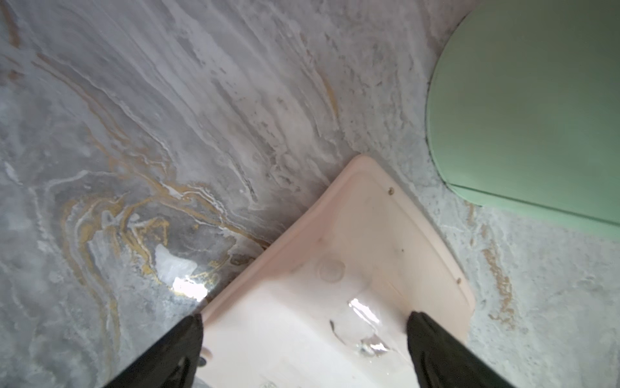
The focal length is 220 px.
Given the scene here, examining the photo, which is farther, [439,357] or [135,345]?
[135,345]

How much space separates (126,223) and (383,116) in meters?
0.134

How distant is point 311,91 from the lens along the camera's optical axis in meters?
0.102

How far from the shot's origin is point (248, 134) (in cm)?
10.2

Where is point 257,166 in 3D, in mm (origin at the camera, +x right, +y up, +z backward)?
(-23, 15, -106)

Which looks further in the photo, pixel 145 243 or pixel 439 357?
pixel 145 243

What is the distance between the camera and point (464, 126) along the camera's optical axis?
9.2 cm

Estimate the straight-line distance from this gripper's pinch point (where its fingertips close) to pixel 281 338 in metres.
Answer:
0.018

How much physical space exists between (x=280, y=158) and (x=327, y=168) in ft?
0.080

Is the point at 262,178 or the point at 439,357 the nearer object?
the point at 439,357

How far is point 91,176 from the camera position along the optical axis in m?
0.096

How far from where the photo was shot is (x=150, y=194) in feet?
0.332

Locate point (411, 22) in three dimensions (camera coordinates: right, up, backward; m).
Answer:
(0.051, 0.077, -0.102)

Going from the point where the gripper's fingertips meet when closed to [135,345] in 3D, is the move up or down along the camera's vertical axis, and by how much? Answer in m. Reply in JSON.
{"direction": "down", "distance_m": 0.023}

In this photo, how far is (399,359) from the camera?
0.102 metres

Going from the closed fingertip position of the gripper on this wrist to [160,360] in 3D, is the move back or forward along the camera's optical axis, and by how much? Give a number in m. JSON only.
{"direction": "back", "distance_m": 0.026}

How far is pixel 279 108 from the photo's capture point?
0.102m

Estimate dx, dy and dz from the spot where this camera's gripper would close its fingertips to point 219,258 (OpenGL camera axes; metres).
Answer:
(-0.044, 0.021, -0.017)

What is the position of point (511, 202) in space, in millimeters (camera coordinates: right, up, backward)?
(86, -2, -89)

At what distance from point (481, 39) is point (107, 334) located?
0.213 meters

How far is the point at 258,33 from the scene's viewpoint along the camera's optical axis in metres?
0.094

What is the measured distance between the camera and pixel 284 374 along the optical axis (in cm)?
11.5

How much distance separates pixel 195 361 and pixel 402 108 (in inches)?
5.70

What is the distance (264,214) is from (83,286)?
0.305ft

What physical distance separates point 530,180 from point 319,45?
0.317ft
